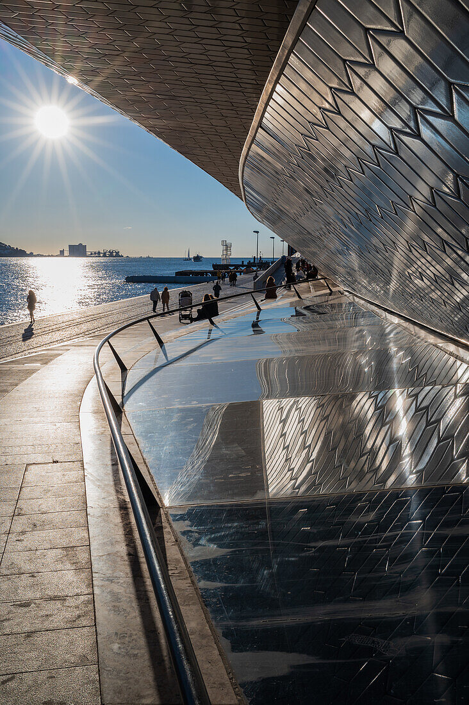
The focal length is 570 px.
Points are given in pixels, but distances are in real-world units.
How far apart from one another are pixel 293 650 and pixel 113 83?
9.20 m

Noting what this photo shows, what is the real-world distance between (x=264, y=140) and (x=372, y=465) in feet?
17.0

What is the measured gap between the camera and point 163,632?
2.96m

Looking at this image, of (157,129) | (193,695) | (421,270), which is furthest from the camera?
(157,129)

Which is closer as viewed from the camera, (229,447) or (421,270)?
(229,447)

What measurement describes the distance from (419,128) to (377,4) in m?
1.07

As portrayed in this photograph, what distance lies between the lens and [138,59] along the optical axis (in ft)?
27.2

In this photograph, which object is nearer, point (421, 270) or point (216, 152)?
point (421, 270)

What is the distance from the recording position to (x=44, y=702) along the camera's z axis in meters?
2.49

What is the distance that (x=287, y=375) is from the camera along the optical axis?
8.65 metres

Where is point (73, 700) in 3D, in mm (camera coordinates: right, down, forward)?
(-706, 1524, 2494)

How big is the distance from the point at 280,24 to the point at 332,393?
15.1 feet

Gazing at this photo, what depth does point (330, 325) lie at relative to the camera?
45.3ft

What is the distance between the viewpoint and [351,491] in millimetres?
4559

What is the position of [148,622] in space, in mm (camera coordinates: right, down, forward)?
(-458, 1443, 3047)

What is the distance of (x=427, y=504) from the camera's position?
4.26 metres

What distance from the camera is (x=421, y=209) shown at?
18.5 ft

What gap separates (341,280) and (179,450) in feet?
51.9

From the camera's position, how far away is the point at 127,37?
743 cm

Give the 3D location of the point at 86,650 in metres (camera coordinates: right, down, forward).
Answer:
(-0.73, 1.48, 2.82)

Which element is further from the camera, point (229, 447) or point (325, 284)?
point (325, 284)

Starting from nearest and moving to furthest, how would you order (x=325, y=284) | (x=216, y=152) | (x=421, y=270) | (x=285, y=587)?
(x=285, y=587) → (x=421, y=270) → (x=216, y=152) → (x=325, y=284)

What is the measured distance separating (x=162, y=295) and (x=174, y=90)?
1801 cm
